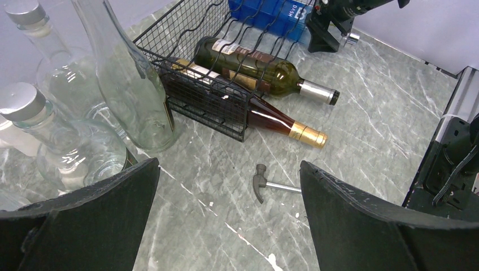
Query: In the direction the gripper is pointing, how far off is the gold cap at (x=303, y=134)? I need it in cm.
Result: About 18.8 centimetres.
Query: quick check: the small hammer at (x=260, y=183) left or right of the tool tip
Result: Right.
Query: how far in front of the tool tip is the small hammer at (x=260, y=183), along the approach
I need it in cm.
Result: About 11.7 centimetres.
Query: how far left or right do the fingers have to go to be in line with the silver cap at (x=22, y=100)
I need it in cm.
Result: 17.2 centimetres to the left.
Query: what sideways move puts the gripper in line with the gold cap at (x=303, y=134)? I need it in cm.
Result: 11.5 centimetres to the right.
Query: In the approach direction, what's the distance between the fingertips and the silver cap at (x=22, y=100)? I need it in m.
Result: About 0.066 metres.
